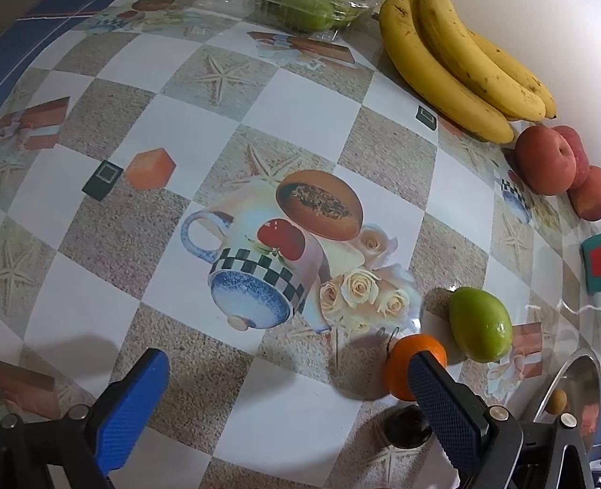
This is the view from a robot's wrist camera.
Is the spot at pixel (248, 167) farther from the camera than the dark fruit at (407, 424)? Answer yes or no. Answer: yes
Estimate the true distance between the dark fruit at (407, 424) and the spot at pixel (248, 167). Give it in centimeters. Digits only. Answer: 17.1
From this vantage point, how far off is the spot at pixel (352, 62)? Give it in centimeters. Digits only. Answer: 21.5
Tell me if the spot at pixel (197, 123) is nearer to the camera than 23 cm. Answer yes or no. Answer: yes
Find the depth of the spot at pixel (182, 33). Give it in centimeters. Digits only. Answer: 18.5
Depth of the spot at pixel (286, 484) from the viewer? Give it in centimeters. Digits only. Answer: 12.0
